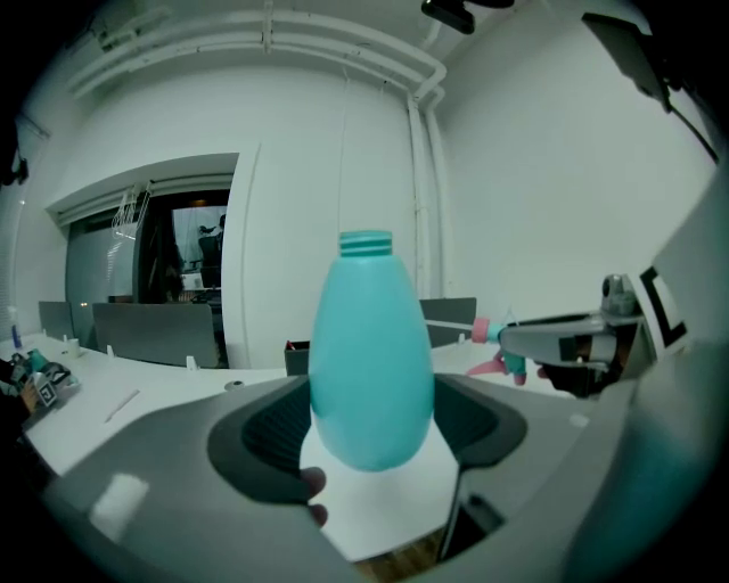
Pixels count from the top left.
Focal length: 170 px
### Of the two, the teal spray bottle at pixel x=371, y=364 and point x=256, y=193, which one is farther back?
Point x=256, y=193

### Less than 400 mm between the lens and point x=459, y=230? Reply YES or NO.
NO

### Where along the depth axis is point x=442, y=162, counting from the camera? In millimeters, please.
About 1013 mm

